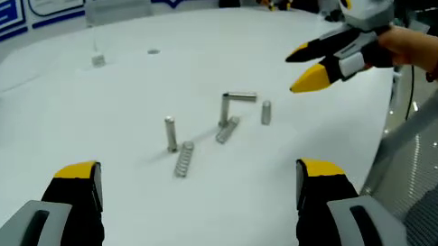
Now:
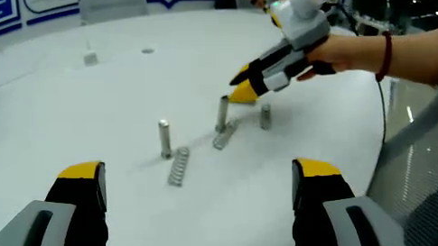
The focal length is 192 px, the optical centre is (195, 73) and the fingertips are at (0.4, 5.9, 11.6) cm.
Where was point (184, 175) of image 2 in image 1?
[189, 169]
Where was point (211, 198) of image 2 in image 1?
[214, 190]
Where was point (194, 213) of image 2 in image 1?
[198, 203]
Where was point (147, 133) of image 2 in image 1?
[152, 130]
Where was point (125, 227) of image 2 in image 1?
[130, 220]
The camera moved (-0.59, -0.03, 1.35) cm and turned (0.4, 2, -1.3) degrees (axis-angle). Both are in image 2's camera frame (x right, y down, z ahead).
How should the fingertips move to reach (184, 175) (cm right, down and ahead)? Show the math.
In image 1: (189, 169)
Lens distortion: too large to triangulate
Depth by eye ≈ 20.6 cm
Right of the camera ≈ -1.3 cm
Down from the camera ≈ 12.3 cm
Offset = (right, down, depth) - fingertips = (-1.3, 12.3, 20.6) - (0.4, 5.9, 11.6) = (-1.7, 6.4, 9.0) cm
Would the fingertips close on that exact spot? no
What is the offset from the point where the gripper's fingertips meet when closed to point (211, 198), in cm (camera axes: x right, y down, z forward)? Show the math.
In image 1: (214, 190)
Lens distortion: too large to triangulate
Depth by eye ≈ 17.7 cm
Right of the camera ≈ 1.8 cm
Down from the camera ≈ 13.8 cm
Offset = (right, down, depth) - fingertips = (1.8, 13.8, 17.7) - (0.4, 5.9, 11.6) = (1.4, 7.9, 6.1) cm
Would the fingertips close on that exact spot? no
